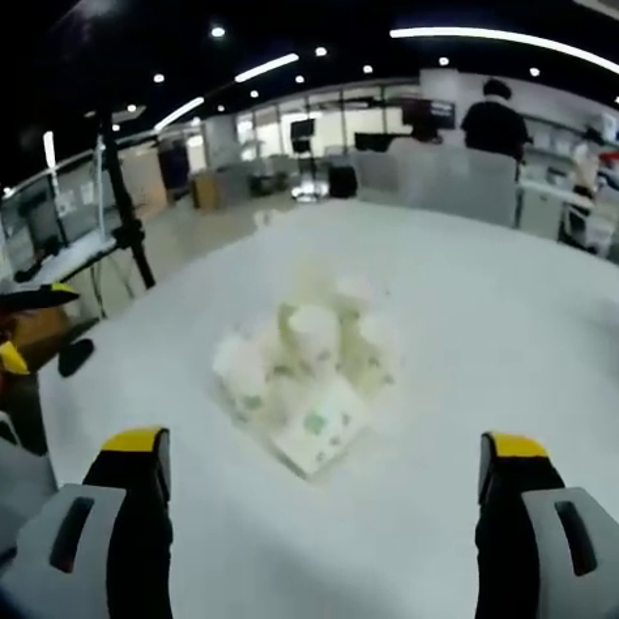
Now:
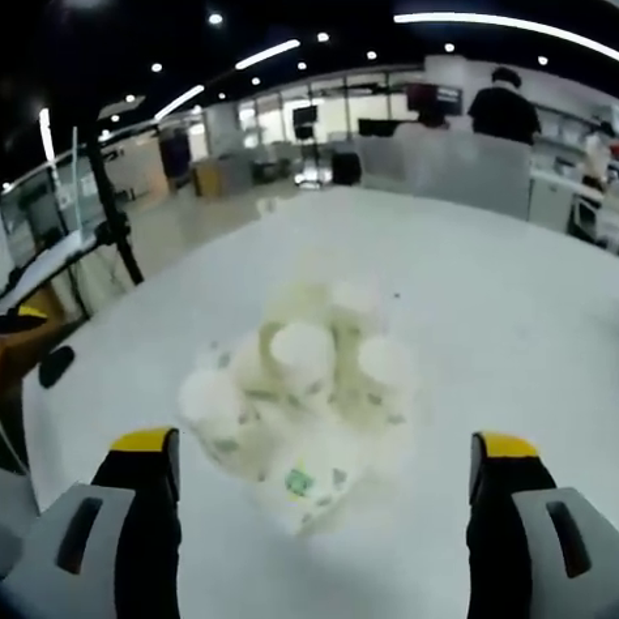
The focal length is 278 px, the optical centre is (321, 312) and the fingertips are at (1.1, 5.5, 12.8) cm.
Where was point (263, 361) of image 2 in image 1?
[281, 333]
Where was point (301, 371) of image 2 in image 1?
[314, 338]
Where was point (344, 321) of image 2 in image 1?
[346, 308]
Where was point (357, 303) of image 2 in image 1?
[357, 291]
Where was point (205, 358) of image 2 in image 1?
[231, 335]
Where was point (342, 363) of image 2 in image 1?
[346, 340]
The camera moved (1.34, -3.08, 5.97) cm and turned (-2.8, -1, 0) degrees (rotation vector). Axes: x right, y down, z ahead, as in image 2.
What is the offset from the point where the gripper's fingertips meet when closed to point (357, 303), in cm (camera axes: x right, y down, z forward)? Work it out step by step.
In image 1: (357, 291)
Lens distortion: small
Without the rotation = (357, 291) rotated by (2.8, 1, 0) degrees = (362, 277)
Shift in y = 277 - 303 = -26 px
Pixels from centre = 277 - 312 = -35 px
Depth = (focal length * move down - pixels from centre * move ahead) / shift = (278 * (-3.08) - (-35) * 5.97) / (-26) = (-856.24 - (-208.95)) / (-26) = -647.29 / (-26) = 24.9 cm
Right of the camera = (x - centre x) * depth / focal length = (357 - 321) * 24.9 / 278 = 3.2 cm
Down from the camera = (y - centre y) * depth / focal length = (303 - 312) * 24.9 / 278 = -0.8 cm
From the fingertips = (right, down, depth) - fingertips = (3.2, -0.8, 24.9) - (1.1, 5.5, 12.8) = (2.1, -6.3, 12.1) cm
If I closed now, would that point be between the fingertips? no
